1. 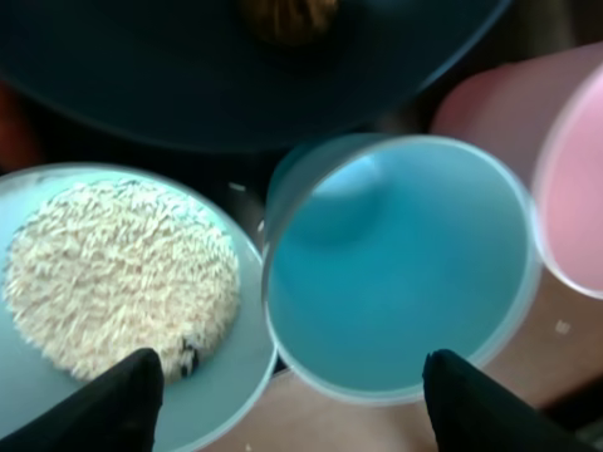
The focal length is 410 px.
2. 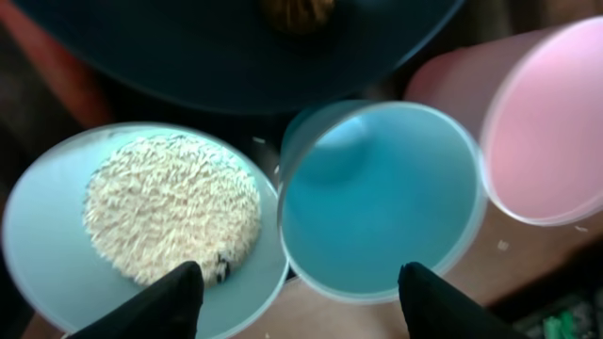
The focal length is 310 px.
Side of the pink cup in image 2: right.
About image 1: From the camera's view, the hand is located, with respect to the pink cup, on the left.
